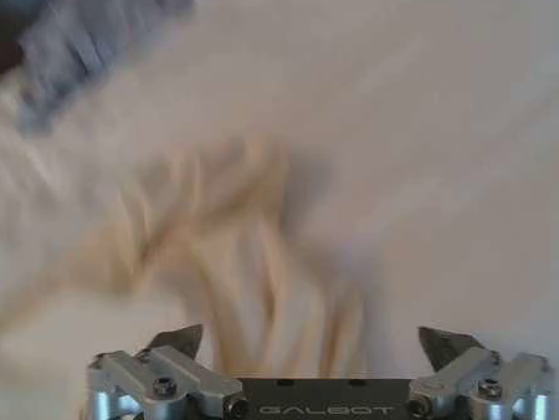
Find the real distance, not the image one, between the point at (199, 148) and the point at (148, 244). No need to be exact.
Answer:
12cm.
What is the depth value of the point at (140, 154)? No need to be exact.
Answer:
59cm.
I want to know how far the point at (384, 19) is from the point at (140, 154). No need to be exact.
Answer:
32cm.
